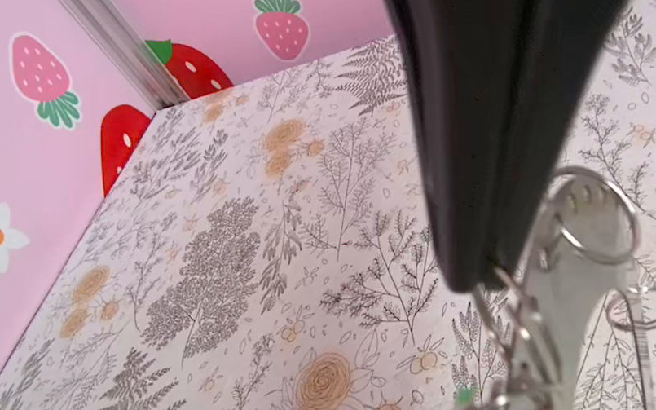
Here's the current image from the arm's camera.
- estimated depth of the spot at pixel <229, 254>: 0.486m.
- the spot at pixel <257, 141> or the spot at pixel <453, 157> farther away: The spot at pixel <257, 141>.
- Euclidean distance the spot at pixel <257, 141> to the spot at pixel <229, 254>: 0.143m.
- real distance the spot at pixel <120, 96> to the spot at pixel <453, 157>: 0.760m.
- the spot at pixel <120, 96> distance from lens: 0.765m.
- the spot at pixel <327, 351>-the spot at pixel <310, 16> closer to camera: The spot at pixel <327, 351>.
